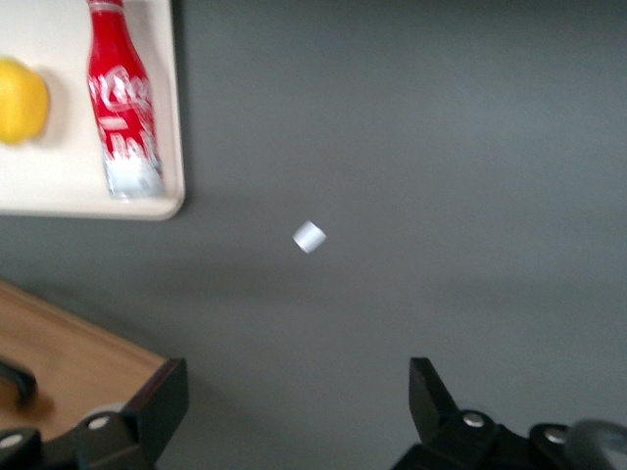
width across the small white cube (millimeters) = 31
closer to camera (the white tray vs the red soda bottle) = red soda bottle
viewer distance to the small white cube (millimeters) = 414
